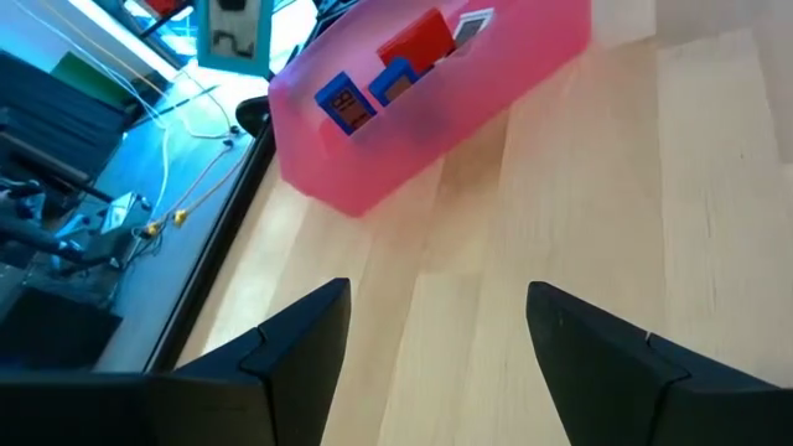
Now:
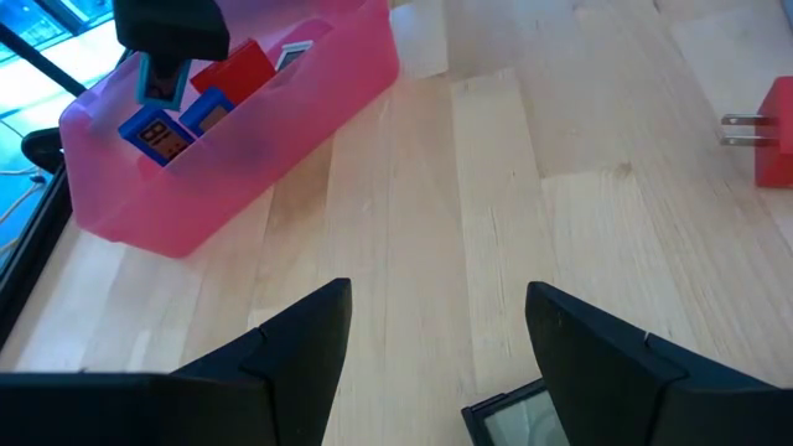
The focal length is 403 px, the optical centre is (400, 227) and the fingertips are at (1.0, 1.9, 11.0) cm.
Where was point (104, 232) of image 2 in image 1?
[302, 187]
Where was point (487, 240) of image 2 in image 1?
[696, 231]
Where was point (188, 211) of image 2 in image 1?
[368, 175]
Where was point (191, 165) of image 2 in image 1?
[375, 134]
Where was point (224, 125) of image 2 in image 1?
[407, 96]
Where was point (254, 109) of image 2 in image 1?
[438, 79]
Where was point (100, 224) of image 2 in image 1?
[298, 180]
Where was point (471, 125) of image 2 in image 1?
[683, 98]
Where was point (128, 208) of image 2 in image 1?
[320, 169]
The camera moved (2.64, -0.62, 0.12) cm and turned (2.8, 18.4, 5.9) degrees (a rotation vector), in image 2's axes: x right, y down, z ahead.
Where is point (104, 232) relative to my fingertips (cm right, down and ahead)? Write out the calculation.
In image 1: (302, 187)
Lens distortion: too large to triangulate
Estimated depth ≈ 25.0 cm
Right of the camera ≈ -18.6 cm
Down from the camera ≈ 0.3 cm
From the fingertips = (right, down, depth) - fingertips = (-18.6, 0.3, 25.0) - (1.0, 1.9, 11.0) = (-19.6, -1.6, 14.0) cm
Would the fingertips close on that exact spot? no
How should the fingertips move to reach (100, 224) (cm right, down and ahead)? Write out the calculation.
In image 1: (298, 180)
Lens distortion: small, but the shift is too small to rely on once the turn is undone
Estimated depth ≈ 24.6 cm
Right of the camera ≈ -18.5 cm
Down from the camera ≈ -0.1 cm
From the fingertips = (right, down, depth) - fingertips = (-18.5, -0.1, 24.6) - (1.0, 1.9, 11.0) = (-19.5, -2.0, 13.6) cm
Would the fingertips close on that exact spot? no
